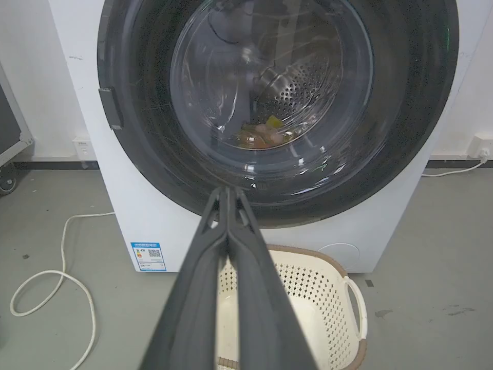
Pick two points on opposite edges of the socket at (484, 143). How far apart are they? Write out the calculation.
Physical size ≈ 11.4 cm
Opposite edges: (477, 158), (490, 133)
Size in pixels = √((490 - 477)² + (158 - 133)²) = 28 px
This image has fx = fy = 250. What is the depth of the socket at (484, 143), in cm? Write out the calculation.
Depth = focal length × physical size / size in pixels = 250 × 11.4 / 28 = 101.8 cm
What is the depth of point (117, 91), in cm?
36.3
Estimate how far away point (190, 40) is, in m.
0.37
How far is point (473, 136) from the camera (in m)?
1.00
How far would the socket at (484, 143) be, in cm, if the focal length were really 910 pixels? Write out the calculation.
Depth = focal length × physical size / size in pixels = 910 × 11.4 / 28 = 370.5 cm
